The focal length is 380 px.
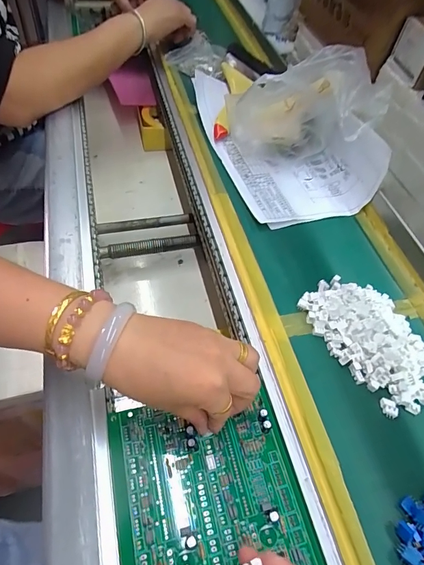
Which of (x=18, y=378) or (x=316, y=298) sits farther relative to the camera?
(x=18, y=378)

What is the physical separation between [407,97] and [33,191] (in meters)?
0.705

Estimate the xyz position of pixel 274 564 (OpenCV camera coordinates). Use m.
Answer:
(0.033, 0.149, 0.201)

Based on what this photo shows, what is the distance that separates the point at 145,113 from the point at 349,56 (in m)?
0.405

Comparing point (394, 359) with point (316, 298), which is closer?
point (394, 359)

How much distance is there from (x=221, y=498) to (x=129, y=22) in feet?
2.165

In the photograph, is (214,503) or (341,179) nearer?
(214,503)

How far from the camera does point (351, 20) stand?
1.949 ft

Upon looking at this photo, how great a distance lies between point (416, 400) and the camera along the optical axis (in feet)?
1.088

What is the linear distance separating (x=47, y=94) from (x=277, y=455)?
548 millimetres

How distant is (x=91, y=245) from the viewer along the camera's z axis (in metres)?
0.424

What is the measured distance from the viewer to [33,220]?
900 millimetres

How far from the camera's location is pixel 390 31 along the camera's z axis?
532 mm

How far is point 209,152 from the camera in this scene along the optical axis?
0.507m

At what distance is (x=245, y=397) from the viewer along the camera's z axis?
11.12 inches

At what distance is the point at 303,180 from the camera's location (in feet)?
1.656

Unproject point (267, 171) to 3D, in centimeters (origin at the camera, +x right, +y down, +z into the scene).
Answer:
(7.3, -14.5, 49.9)

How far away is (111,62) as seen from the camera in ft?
1.984

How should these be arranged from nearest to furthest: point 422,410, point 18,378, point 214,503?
point 214,503
point 422,410
point 18,378

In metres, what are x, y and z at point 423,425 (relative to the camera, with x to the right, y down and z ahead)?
(0.179, 0.121, 0.323)

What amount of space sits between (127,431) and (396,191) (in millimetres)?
506

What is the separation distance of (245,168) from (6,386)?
443mm

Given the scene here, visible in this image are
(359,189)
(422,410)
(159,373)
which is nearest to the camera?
(159,373)
